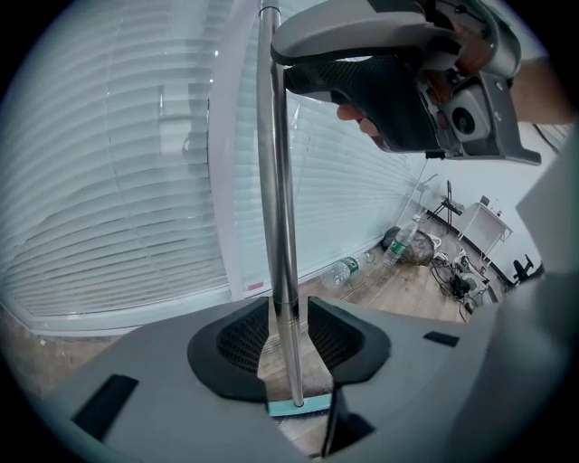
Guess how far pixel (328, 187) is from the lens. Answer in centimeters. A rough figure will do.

Approximately 33cm

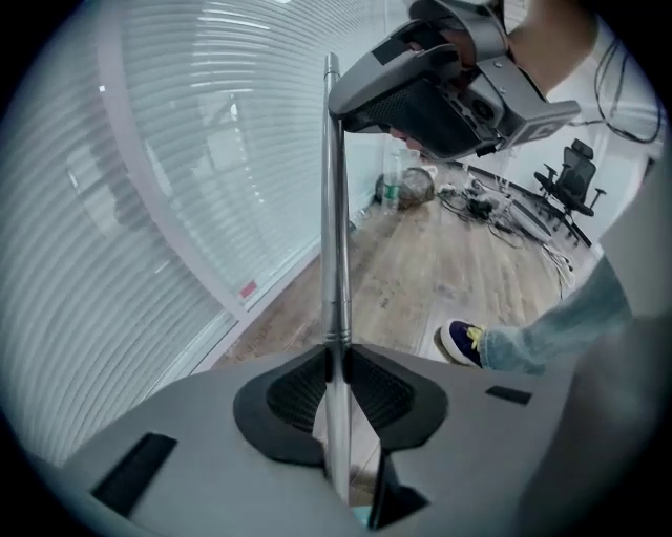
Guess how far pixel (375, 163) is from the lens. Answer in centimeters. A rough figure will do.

Approximately 81cm

